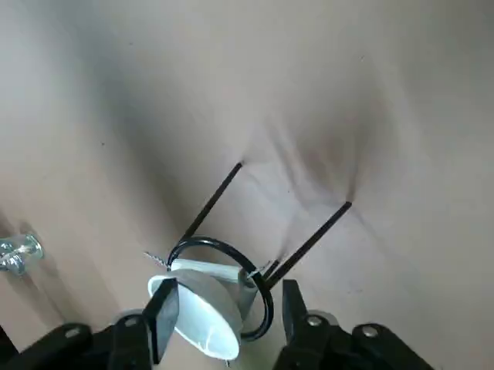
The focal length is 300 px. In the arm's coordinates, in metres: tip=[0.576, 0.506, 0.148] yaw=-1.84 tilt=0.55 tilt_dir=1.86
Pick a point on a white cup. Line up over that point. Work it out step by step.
White cup: pixel (202, 314)
Going straight down, the gripper lands at: (311, 190)
Error right in the picture ~ -0.013 m
Error up in the picture ~ -0.015 m
Picture right, in the arm's axes = (cos(yaw), sin(yaw)) = (cos(-1.84), sin(-1.84)) = (-0.266, -0.964)
Picture up, in the arm's axes = (-sin(yaw), cos(yaw)) = (0.964, -0.266)
Move = error right * picture right + error up * picture up = -0.013 * (-0.266, -0.964) + (-0.015) * (0.964, -0.266) = (-0.011, 0.017) m
Target = tip + move = (0.576, 0.506) + (-0.011, 0.017) = (0.565, 0.523) m
Length of the move = sqrt((-0.011)**2 + 0.017**2) = 0.02025 m
Lined up before moving (within 0.02 m)? 0.02025 >= 0.02, so no
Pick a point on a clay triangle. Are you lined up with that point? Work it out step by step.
Clay triangle: pixel (204, 268)
Going straight down, the gripper lands at: (311, 190)
Error right in the picture ~ -0.032 m
Error up in the picture ~ -0.010 m
Picture right, in the arm's axes = (cos(yaw), sin(yaw)) = (cos(-1.84), sin(-1.84)) = (-0.266, -0.964)
Picture up, in the arm's axes = (-sin(yaw), cos(yaw)) = (0.964, -0.266)
Move = error right * picture right + error up * picture up = -0.032 * (-0.266, -0.964) + (-0.010) * (0.964, -0.266) = (-0.001, 0.034) m
Target = tip + move = (0.576, 0.506) + (-0.001, 0.034) = (0.575, 0.540) m
Length of the move = sqrt((-0.001)**2 + 0.034**2) = 0.034 m
Lined up (within 0.02 m)? 0.034 >= 0.02, so no
